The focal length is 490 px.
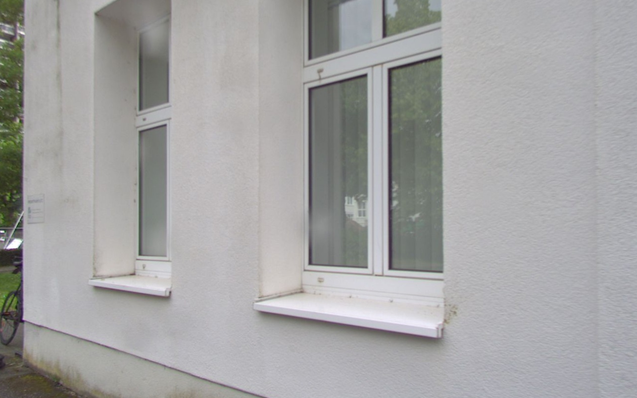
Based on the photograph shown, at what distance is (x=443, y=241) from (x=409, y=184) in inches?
19.2

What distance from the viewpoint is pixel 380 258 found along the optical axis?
2798 millimetres

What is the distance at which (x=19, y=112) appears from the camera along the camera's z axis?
1684 cm

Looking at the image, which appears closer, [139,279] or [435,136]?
[435,136]

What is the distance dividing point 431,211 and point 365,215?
0.69 meters

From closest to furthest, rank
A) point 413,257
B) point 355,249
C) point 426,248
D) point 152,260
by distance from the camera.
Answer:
point 426,248 < point 413,257 < point 355,249 < point 152,260

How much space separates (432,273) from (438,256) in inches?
4.7

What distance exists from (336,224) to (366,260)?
0.34 meters

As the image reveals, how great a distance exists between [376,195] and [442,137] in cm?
60

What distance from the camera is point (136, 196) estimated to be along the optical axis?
4.39 meters

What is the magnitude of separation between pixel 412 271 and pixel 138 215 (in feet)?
8.78

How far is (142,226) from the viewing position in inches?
171

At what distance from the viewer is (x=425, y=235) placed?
2.93 m

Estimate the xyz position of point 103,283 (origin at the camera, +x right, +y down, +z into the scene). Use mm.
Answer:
(-1834, 698, 4087)

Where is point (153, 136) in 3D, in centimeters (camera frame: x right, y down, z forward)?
(-143, -53, 422)

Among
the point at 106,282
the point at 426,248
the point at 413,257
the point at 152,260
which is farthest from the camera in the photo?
the point at 152,260

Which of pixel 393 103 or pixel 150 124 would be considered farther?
pixel 150 124

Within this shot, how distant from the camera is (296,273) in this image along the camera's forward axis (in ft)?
9.84

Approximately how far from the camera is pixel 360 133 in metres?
3.53

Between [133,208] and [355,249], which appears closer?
[355,249]

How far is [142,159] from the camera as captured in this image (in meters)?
4.38

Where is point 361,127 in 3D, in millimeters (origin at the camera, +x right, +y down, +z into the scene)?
(302, -487, 3545)

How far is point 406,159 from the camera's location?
10.7ft
